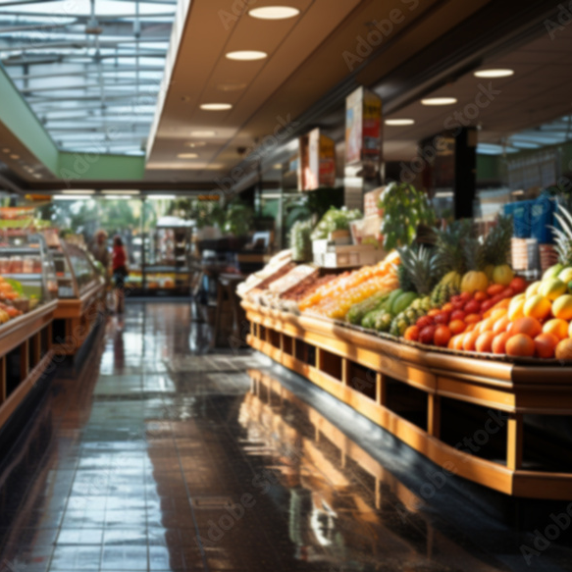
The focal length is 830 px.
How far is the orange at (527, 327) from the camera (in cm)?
384.2
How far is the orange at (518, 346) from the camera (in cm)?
372.7
